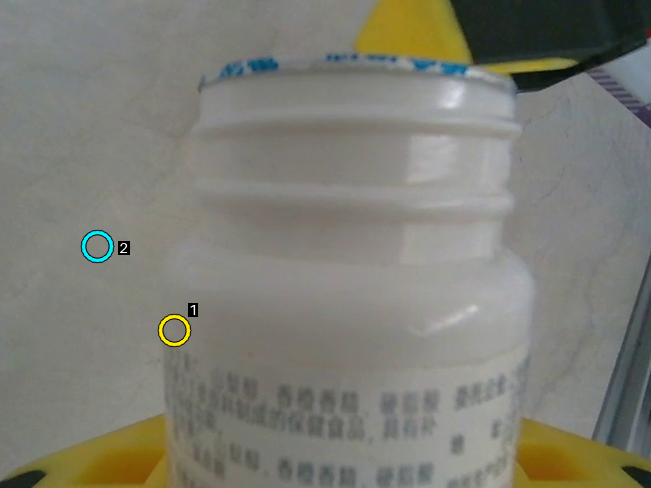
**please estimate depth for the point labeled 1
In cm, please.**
5.6 cm

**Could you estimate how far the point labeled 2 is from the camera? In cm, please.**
25.6 cm

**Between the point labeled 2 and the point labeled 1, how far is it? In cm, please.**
22.9 cm

